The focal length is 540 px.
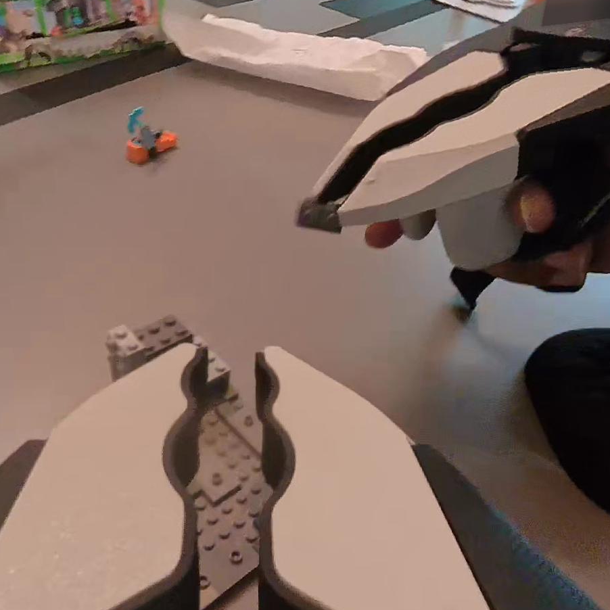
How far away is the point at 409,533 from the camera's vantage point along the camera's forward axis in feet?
0.249

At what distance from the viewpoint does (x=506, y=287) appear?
0.386 m

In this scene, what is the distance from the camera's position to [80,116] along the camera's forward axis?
46.8 cm

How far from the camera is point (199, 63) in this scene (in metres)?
0.595

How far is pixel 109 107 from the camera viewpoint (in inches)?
19.25

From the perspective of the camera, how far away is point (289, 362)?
0.386ft
